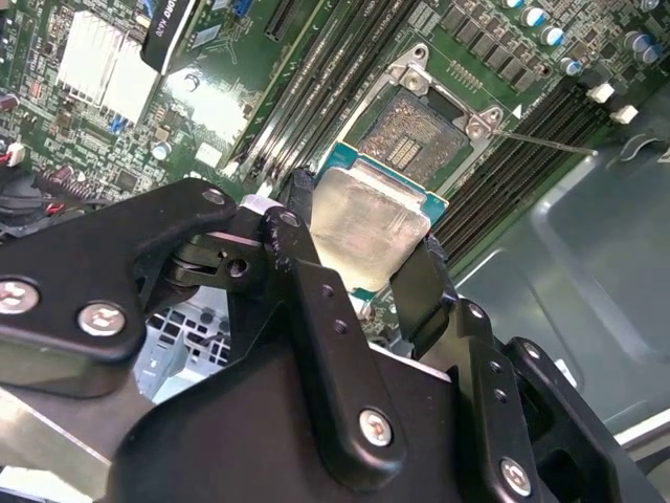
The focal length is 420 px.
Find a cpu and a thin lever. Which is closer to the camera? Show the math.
Cpu: pixel (366, 222), depth: about 14.2 cm
Thin lever: pixel (550, 143), depth: about 23.7 cm
Compare the depths: 14.2 < 23.7
Closer to the camera: cpu
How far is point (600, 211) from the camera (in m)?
0.224
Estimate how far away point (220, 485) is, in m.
0.052
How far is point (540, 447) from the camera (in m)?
0.095
